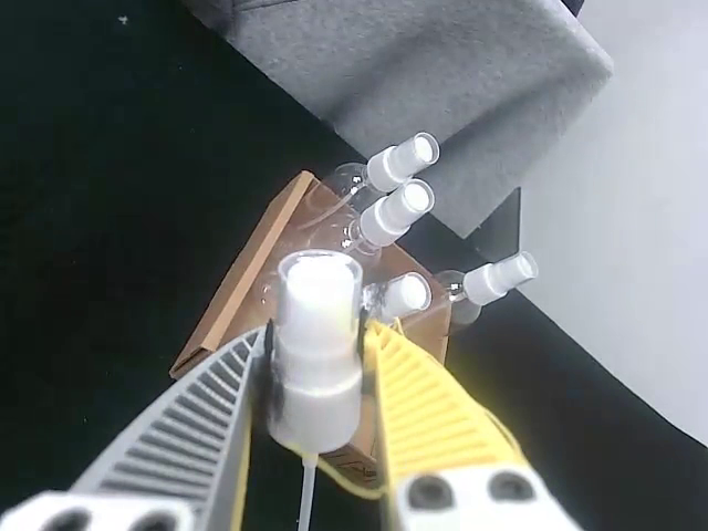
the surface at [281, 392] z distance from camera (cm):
12
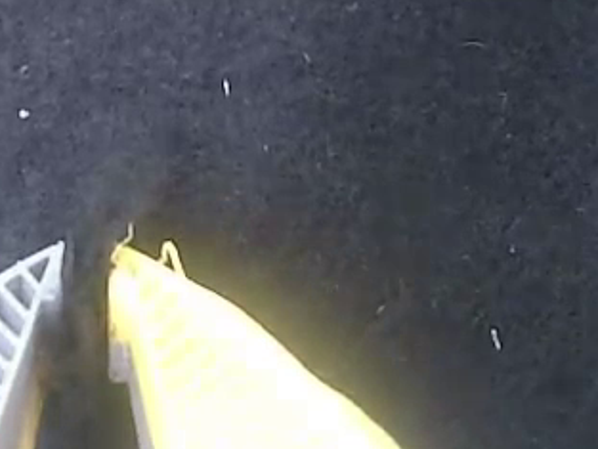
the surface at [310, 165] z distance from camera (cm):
14
